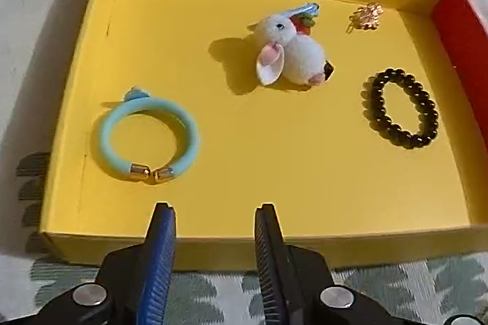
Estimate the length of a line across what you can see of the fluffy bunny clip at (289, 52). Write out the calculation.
Physical span ≈ 5.4 cm
Endpoints: (280, 13), (297, 84)
Span in the image = √((297 - 280)² + (84 - 13)²) = 73 px
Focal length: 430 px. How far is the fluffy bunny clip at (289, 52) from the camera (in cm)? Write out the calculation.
Depth = focal length × physical span / span in the image = 430 × 5.4 / 73 = 31.8 cm
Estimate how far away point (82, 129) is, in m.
0.26
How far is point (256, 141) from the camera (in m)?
0.29
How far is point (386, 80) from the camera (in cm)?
32.8
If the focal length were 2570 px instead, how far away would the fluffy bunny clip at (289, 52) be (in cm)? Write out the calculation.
Depth = focal length × physical span / span in the image = 2570 × 5.4 / 73 = 190.1 cm
